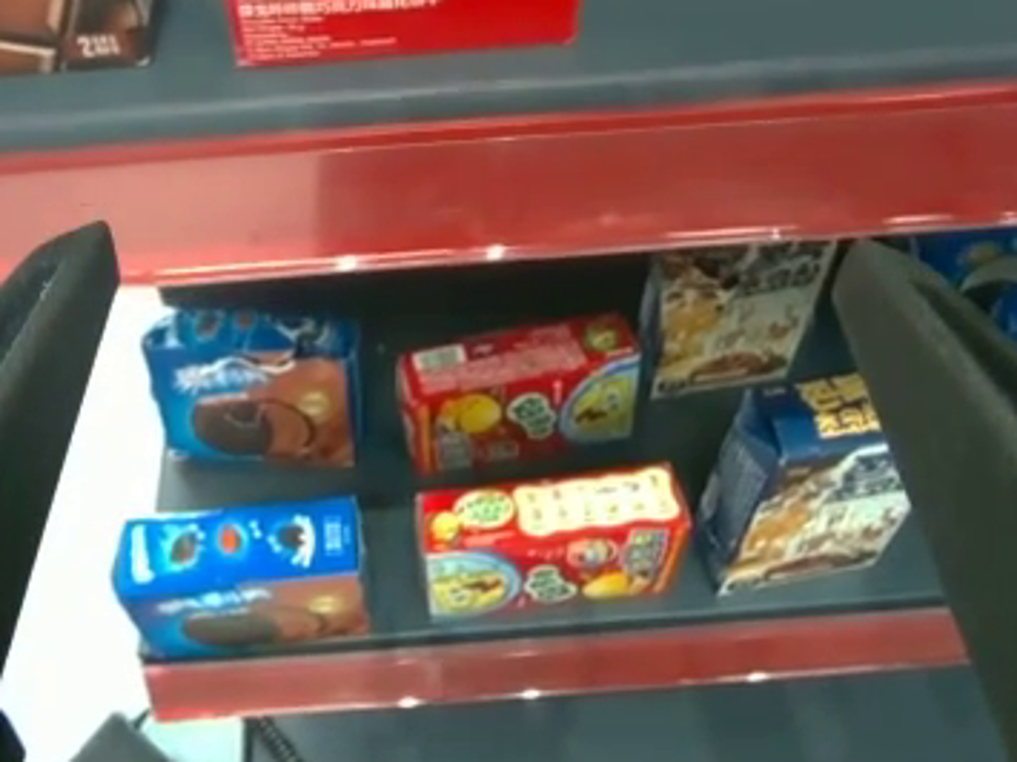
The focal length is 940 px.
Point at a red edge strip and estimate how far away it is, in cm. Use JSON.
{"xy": [485, 179], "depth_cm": 22.7}
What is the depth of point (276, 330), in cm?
53.0
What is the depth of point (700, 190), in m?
0.232
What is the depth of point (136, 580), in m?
0.451
